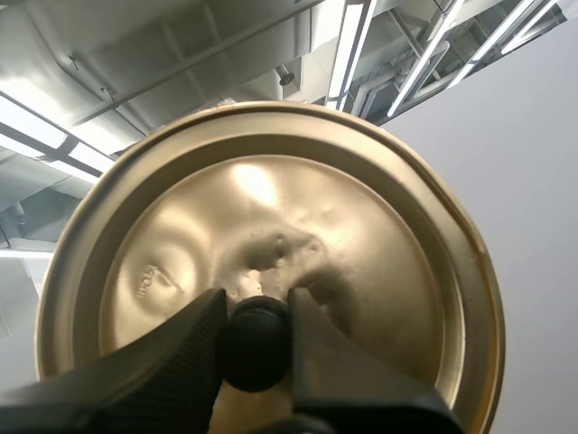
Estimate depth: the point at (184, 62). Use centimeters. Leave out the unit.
123.4
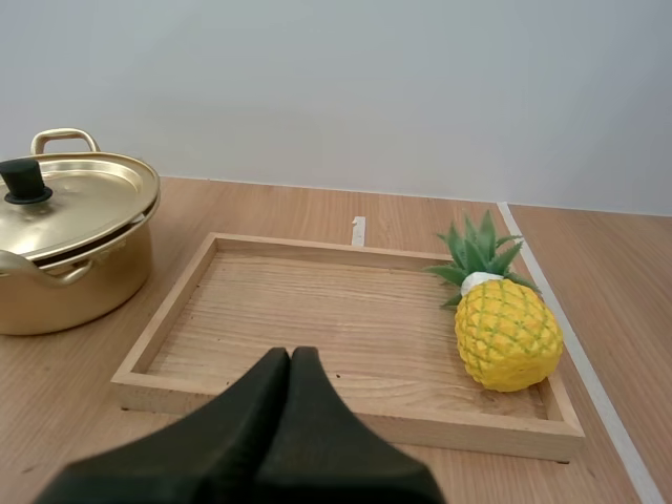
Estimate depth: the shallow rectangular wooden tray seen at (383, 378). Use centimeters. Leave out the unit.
25.7
